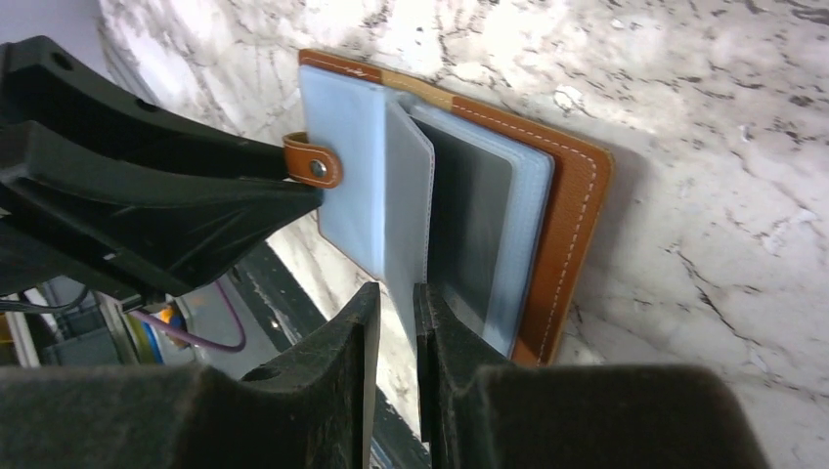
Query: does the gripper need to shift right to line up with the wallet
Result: Yes.
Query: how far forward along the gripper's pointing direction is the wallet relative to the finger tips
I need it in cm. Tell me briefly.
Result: About 2.0 cm.
